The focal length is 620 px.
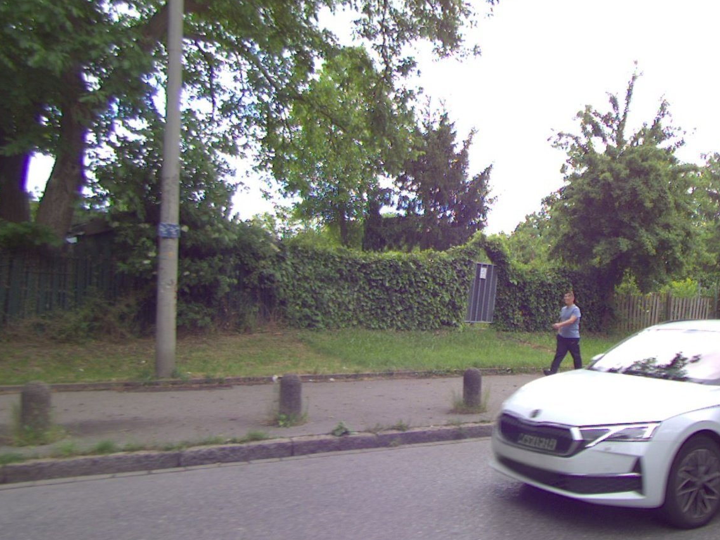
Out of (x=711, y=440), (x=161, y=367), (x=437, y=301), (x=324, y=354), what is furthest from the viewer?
(x=437, y=301)

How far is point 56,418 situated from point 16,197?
23.2 feet

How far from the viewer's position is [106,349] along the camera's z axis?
1185cm

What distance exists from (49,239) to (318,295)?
573 centimetres

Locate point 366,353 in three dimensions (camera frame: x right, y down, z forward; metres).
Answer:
(0.14, 1.62, 12.61)

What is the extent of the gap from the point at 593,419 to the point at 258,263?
400 inches

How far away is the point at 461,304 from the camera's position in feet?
58.7

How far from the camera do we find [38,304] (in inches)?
474

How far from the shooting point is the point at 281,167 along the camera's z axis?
20183mm

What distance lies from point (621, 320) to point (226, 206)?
1503 centimetres

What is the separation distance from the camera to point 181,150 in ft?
42.6

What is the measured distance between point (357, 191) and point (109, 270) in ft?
90.4

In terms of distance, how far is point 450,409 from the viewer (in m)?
7.99

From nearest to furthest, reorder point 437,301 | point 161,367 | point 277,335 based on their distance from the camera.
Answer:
point 161,367 → point 277,335 → point 437,301

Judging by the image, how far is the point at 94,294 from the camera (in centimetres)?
1234

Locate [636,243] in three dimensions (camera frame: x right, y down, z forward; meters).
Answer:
(8.91, -0.84, 19.25)

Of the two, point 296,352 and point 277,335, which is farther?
point 277,335

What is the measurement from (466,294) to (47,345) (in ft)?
34.8

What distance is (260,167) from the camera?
19985mm

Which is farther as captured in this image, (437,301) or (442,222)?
(442,222)

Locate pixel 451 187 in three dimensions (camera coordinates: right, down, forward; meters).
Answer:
(5.15, -4.43, 34.73)

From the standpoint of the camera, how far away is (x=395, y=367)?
1150cm

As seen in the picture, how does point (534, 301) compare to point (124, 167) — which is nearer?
point (124, 167)
